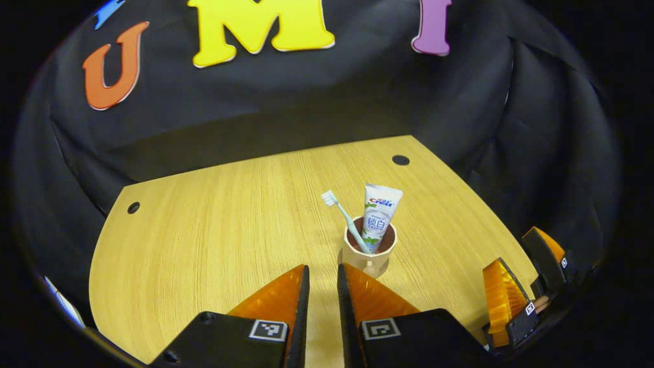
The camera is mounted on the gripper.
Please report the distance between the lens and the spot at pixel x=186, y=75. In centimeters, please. 33.8 cm.
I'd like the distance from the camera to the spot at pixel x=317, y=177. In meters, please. 0.558 m.
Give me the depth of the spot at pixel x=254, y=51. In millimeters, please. 357 mm.
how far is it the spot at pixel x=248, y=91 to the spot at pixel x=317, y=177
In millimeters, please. 316 mm.
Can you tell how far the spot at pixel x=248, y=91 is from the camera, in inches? 16.8 in.
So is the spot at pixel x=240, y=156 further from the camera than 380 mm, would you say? Yep.
